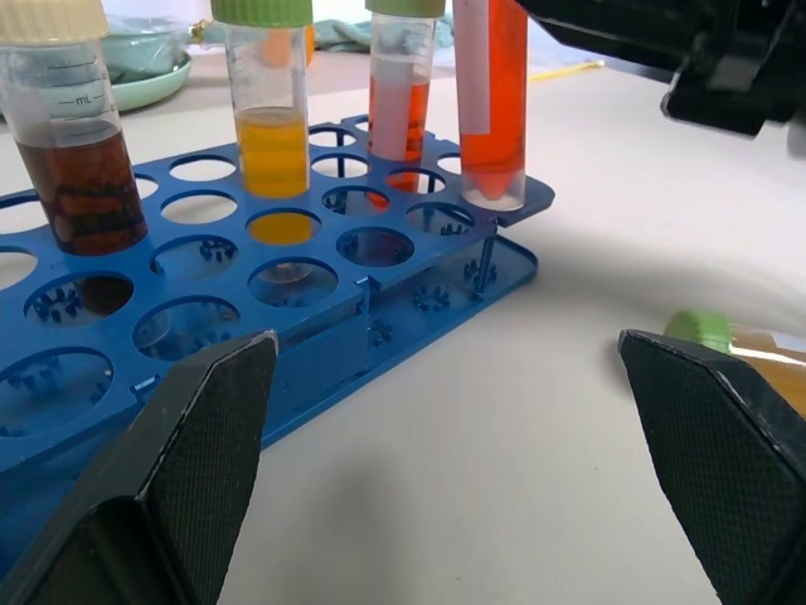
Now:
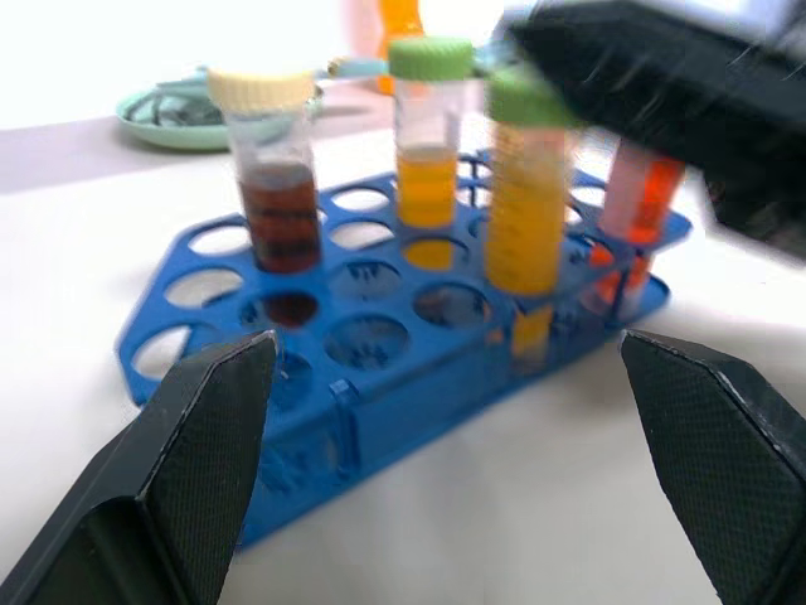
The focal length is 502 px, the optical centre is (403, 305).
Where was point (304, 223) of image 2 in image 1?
[116, 194]
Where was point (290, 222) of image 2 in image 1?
[96, 192]
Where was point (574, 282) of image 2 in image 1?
[438, 253]
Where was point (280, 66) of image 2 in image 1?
out of view
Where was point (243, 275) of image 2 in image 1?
[39, 258]
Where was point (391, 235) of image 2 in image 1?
[236, 208]
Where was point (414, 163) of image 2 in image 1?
[257, 126]
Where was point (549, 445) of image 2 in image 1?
[413, 430]
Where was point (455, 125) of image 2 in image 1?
[299, 81]
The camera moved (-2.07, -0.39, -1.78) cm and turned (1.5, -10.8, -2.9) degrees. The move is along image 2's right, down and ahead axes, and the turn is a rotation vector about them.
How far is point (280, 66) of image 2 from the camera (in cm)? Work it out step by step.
Match in image 1: out of view, so can't triangulate
Estimated depth ≈ 16.2 cm
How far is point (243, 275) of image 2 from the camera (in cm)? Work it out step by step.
Match in image 1: (39, 258)
Lens distortion: small
Corrected for the turn = (39, 258) rotated by (-1.5, 10.8, 2.9) degrees = (170, 261)
Shift in x = 170 − 243 = -73 px
Pixels from centre = 170 − 403 = -233 px
Depth = (focal length × move right − pixels from centre × move ahead) ÷ shift = (502 × (-2.07) − (-233) × (-1.78)) ÷ (-73) = (-1039.14 − 414.74) ÷ (-73) = -1453.88 ÷ (-73) = 19.9 cm
